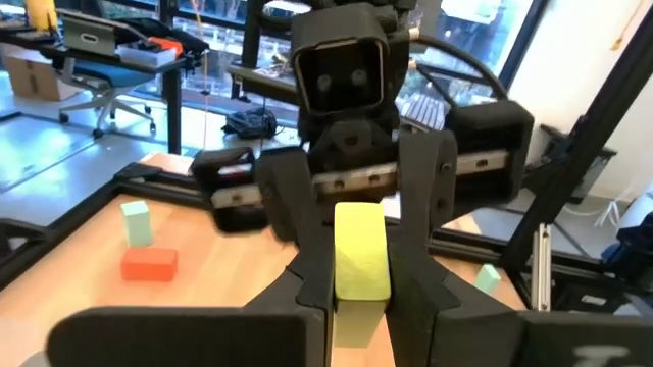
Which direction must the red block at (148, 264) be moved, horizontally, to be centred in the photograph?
right
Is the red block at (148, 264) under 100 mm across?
yes
